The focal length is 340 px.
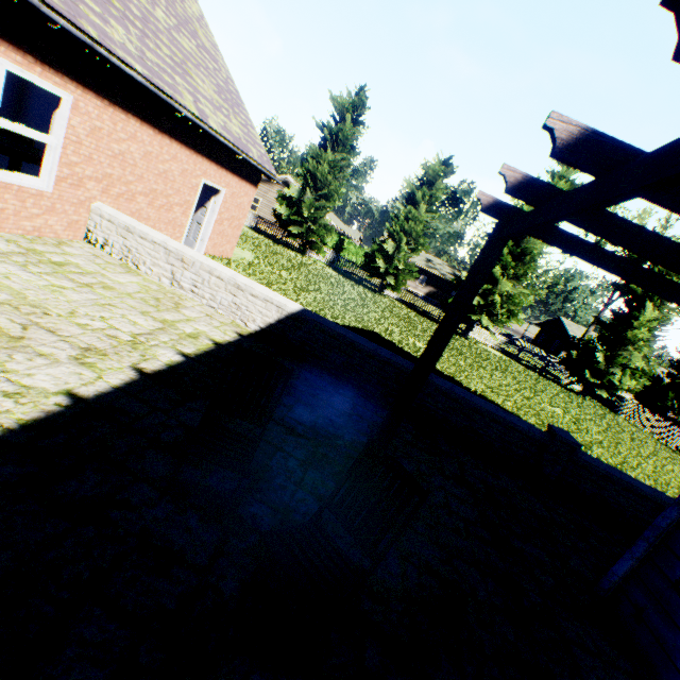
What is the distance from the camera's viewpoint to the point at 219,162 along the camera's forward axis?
9.62 m

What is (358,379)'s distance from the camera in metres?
6.42

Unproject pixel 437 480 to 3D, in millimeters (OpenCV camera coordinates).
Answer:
(1308, 1894, 4574)

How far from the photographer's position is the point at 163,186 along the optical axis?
814 centimetres

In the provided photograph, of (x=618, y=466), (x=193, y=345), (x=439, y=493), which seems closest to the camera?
(x=439, y=493)

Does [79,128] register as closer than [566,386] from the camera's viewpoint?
Yes

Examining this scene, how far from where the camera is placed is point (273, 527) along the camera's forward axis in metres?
2.75

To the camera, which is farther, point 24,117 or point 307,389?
point 24,117

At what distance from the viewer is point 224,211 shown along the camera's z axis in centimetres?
1105

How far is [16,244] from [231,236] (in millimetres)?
7259

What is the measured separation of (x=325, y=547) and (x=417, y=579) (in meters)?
1.32

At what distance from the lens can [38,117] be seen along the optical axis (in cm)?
1305

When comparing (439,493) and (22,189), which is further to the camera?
(22,189)

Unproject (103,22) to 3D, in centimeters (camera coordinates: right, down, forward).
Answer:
(-386, -518, 555)

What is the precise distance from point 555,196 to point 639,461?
1460cm

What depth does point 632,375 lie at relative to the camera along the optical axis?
2384cm

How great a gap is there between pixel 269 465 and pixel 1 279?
13.6 feet

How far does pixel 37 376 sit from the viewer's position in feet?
10.1

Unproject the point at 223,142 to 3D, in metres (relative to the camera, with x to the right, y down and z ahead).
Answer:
(-2.99, -5.06, 8.73)

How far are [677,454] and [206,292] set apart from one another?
25.7 metres

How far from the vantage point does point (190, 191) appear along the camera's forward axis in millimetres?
9117

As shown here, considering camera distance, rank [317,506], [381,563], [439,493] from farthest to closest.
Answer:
[439,493], [317,506], [381,563]

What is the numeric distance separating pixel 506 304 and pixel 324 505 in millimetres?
23956
